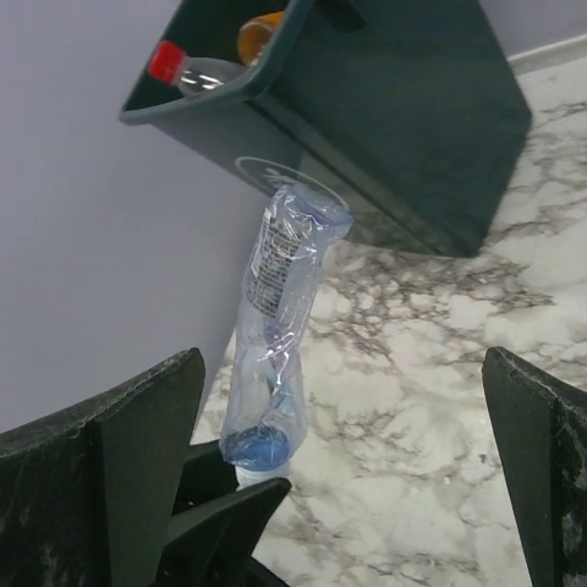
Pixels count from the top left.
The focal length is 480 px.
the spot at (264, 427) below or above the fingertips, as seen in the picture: Below.
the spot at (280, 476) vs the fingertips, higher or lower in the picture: Lower.
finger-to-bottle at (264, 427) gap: 5 inches.
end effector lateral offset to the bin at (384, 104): Right: 1 inch.
